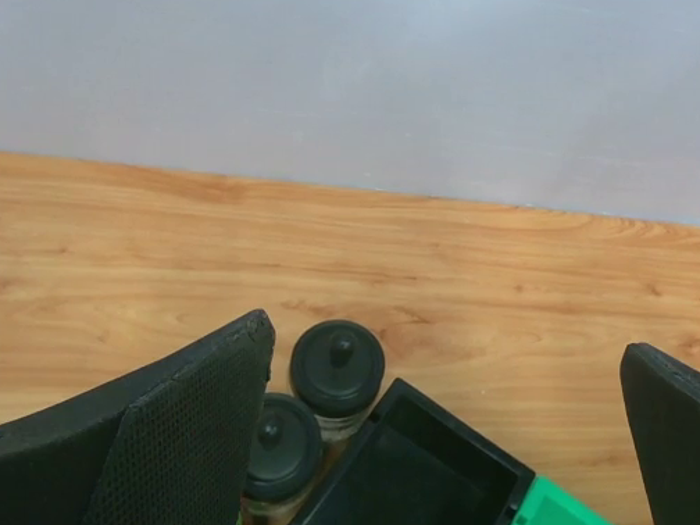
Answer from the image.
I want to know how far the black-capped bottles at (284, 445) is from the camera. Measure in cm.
36.7cm
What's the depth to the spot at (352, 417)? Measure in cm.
40.5cm
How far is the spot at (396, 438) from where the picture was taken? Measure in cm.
47.9cm
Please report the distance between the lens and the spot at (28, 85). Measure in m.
0.512m
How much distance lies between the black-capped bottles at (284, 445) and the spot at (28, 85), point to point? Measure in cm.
35.3cm
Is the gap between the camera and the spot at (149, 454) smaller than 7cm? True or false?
false
